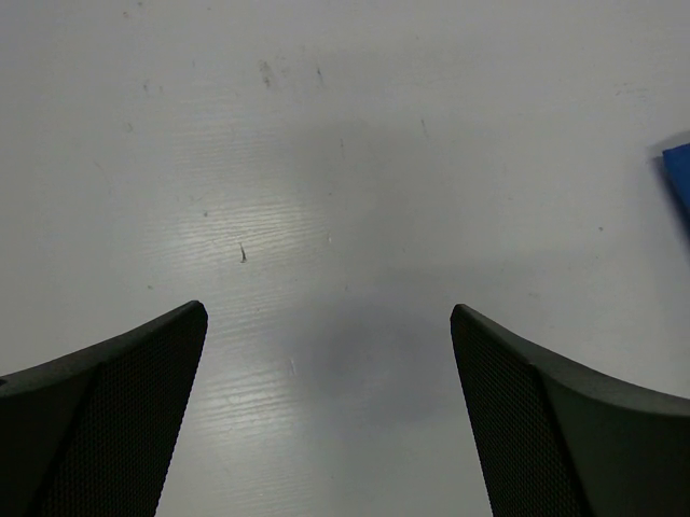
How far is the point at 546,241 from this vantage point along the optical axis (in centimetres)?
32.4

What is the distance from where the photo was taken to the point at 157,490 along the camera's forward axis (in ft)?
0.371

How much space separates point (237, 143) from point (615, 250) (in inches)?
11.87

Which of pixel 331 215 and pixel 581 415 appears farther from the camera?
pixel 331 215

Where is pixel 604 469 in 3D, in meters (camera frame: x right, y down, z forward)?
(0.039, 0.031, 0.062)

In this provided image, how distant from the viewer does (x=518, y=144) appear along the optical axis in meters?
0.323

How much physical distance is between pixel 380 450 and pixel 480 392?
22.1 cm

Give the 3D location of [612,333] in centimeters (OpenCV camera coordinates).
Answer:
(21.2, 5.7, 32.8)

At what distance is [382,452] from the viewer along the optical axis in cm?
31.2

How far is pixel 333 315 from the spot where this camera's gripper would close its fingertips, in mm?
162

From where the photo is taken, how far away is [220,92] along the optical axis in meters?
0.304

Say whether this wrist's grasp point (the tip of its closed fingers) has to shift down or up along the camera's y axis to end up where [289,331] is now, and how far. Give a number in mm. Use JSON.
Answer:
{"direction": "down", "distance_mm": 33}

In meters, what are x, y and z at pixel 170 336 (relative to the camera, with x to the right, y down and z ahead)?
(-0.049, 0.021, 0.119)

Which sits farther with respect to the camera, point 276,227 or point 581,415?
point 276,227

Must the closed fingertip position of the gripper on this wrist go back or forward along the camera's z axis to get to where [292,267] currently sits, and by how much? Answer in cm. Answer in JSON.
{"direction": "forward", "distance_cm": 15.8}

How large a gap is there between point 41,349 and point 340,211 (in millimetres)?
232

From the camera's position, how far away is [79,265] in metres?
0.295

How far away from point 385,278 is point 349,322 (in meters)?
0.042

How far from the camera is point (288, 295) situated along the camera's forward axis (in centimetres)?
30.7

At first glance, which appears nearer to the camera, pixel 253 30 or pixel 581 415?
pixel 581 415

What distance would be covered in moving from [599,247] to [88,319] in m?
0.386

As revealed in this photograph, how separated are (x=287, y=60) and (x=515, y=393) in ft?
0.952

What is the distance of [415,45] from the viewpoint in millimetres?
318

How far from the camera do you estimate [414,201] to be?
31.6cm

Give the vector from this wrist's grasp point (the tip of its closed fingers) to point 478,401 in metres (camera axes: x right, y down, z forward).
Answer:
(0.044, 0.022, -0.031)
